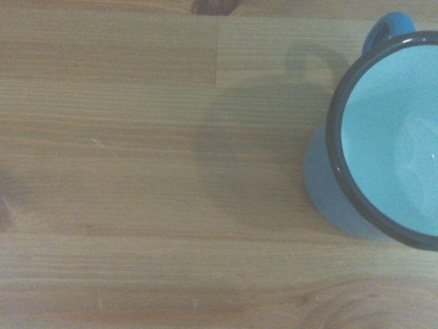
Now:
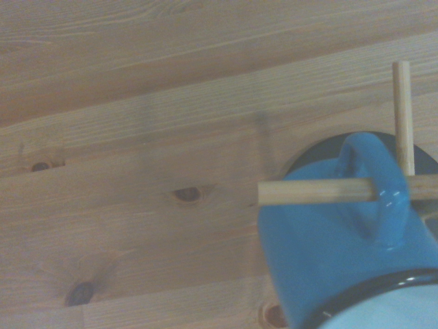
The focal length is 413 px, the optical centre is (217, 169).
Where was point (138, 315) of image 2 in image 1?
[304, 44]
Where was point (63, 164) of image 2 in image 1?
out of view
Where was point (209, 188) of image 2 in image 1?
out of view
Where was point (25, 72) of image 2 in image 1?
out of view
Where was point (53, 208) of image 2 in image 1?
out of view
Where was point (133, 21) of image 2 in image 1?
out of view
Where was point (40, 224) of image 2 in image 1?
out of view
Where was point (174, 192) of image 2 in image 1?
out of view
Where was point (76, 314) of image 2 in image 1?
[206, 26]
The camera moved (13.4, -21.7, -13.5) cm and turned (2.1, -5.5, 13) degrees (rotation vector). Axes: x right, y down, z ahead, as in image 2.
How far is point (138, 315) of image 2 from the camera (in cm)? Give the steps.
Match in image 1: (304, 44)
Lens distortion: small
Corrected for the turn = (304, 44) rotated by (-2.1, 5.5, -13) degrees = (315, 37)
Disparity in y = 37 − 315 = -278 px
Pixels from centre = 37 − 169 = -132 px
Depth = (focal length × move down − pixels from centre × move ahead) ÷ disparity = (413 × (-21.7) − (-132) × (-13.5)) ÷ (-278) = (-8962.1 − 1782) ÷ (-278) = -10744.1 ÷ (-278) = 38.6 cm
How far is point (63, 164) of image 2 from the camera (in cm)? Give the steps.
Match in image 1: out of view, so can't triangulate
Depth ≈ 42.8 cm
